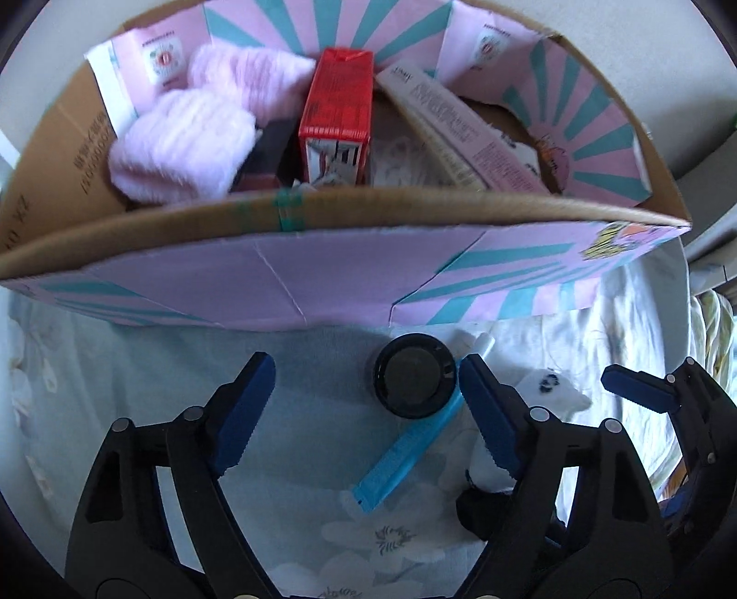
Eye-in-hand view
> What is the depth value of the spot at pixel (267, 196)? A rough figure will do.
Somewhere near 2 in.
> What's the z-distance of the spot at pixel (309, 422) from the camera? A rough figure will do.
The spot at pixel (309, 422) sits about 5 in away.
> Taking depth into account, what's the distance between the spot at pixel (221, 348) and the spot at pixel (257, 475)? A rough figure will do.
That's roughly 3 in.
